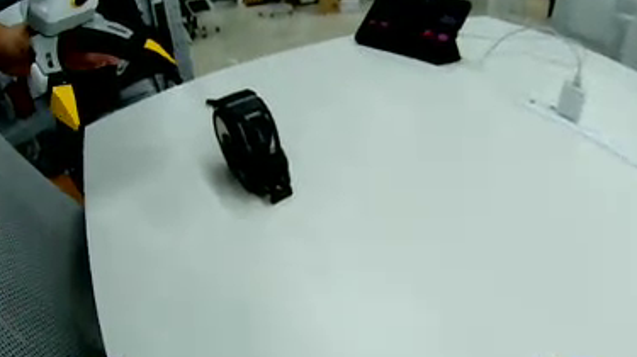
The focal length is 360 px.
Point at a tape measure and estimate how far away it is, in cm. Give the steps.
Pixel: (250, 141)
Edges: (233, 93), (269, 200)
Span in the image = √((269 - 233)² + (200 - 93)²) = 113 px
Real span ≈ 10.9 cm
Distance from the camera = focal length × real span / span in the image = 360 × 10.9 / 113 = 34.7 cm
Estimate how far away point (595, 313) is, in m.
0.198
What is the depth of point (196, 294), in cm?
24.7
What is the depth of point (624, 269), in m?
0.221
